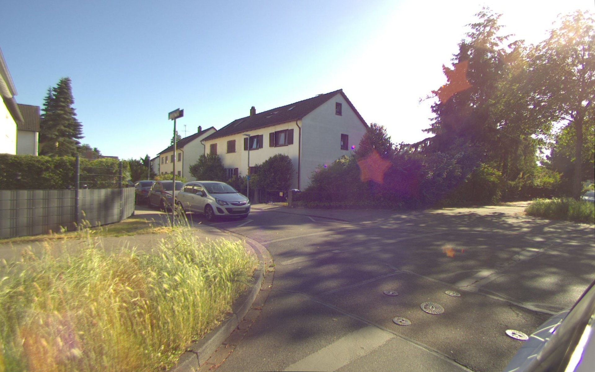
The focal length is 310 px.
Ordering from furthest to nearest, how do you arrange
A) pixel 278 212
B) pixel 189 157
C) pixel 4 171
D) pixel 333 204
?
pixel 189 157 → pixel 333 204 → pixel 278 212 → pixel 4 171

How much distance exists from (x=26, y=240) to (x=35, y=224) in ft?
2.52

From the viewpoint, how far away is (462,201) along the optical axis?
2113 cm

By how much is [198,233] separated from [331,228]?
4013 mm

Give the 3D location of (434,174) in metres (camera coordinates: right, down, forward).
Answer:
(8.23, -0.44, 17.96)

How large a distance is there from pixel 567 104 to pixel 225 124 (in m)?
32.7

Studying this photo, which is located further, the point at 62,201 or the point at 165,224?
the point at 165,224

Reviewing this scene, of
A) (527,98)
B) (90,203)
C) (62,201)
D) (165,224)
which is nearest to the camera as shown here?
(62,201)

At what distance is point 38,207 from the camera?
7278mm

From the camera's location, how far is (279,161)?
22571 millimetres

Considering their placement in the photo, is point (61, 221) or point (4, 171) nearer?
point (61, 221)

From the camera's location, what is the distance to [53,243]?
636 cm

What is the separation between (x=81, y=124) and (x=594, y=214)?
2138 inches

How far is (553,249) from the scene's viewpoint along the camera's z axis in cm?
715

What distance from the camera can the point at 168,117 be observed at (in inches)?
358

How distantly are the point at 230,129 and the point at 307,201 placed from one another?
18632 millimetres

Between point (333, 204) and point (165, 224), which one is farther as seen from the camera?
point (333, 204)

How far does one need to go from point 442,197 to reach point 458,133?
937 centimetres

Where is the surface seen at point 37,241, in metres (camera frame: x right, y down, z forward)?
(-5.41, 1.19, 6.51)

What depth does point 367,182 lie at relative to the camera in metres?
16.3

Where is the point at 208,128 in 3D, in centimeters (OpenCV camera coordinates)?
(-1397, -850, 5022)

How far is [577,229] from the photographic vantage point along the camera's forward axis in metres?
11.5

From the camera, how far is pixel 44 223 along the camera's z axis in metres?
7.39
